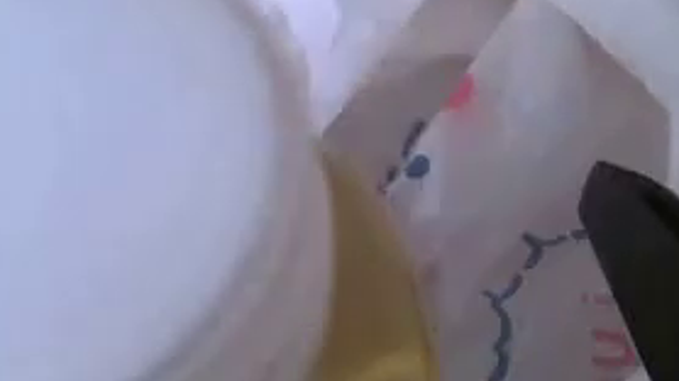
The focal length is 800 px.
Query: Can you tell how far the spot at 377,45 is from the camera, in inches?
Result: 9.0 inches
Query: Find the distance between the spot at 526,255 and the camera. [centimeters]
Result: 21.4 centimeters
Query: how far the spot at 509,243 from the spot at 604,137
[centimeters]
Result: 3.4 centimeters
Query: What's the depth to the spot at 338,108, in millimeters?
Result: 232 millimeters
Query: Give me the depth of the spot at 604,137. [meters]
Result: 0.206 meters
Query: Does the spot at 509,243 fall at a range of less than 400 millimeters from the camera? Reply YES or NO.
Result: YES
